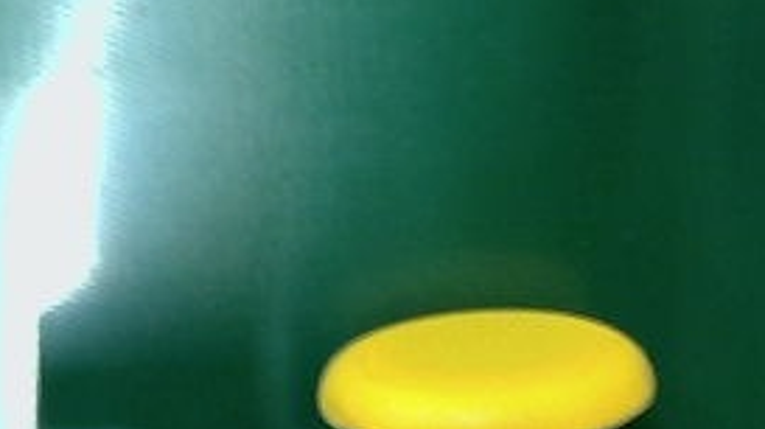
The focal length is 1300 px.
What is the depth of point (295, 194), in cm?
17.4
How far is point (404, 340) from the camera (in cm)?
17.0
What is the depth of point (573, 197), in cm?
17.3
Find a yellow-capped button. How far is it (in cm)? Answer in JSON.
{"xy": [500, 379], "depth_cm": 15.8}
